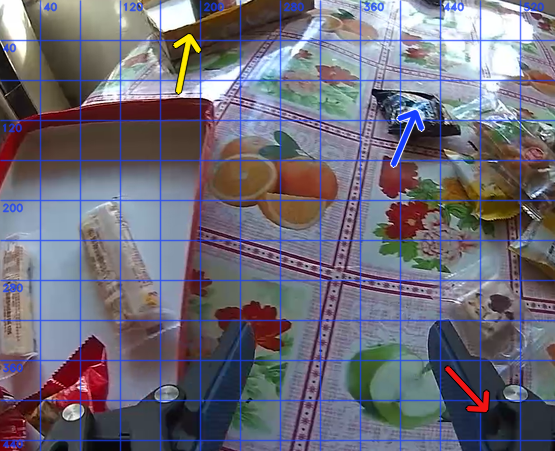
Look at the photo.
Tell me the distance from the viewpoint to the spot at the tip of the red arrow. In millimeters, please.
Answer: 61
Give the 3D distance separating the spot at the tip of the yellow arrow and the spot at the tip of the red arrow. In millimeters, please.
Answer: 377
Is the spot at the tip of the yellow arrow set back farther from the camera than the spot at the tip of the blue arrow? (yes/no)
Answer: yes
